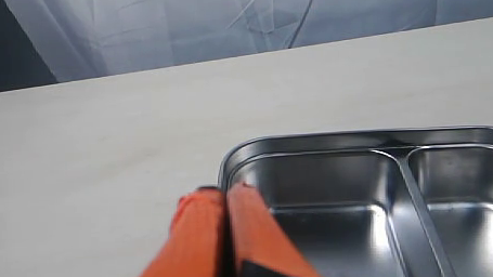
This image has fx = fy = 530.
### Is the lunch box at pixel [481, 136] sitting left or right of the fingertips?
right

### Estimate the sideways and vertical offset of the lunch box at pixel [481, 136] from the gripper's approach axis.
right by 19.0 centimeters, down by 10.2 centimeters

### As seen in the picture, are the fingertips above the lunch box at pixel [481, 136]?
no

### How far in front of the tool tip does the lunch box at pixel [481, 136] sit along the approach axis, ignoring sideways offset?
25.5 centimeters

